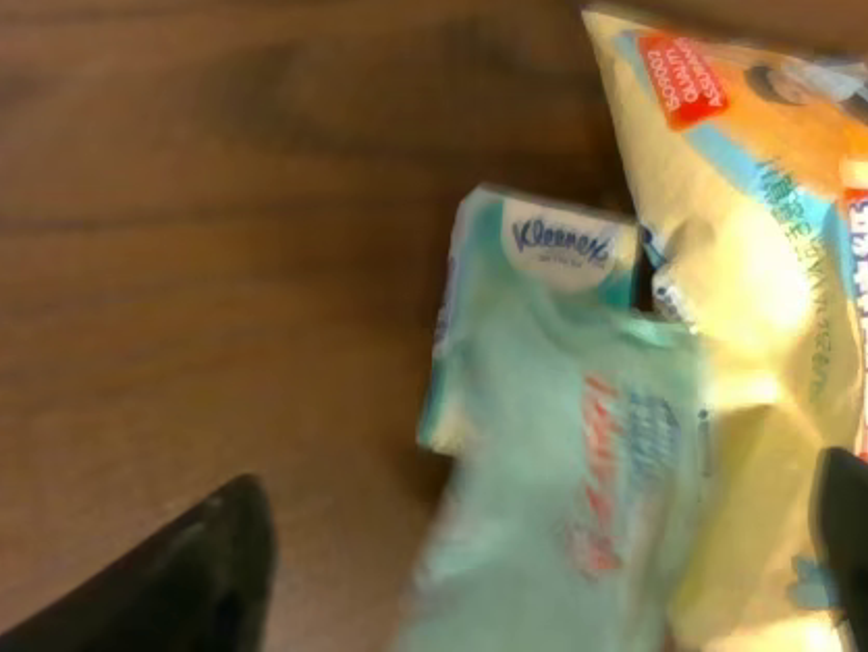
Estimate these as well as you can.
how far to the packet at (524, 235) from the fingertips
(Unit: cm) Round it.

11

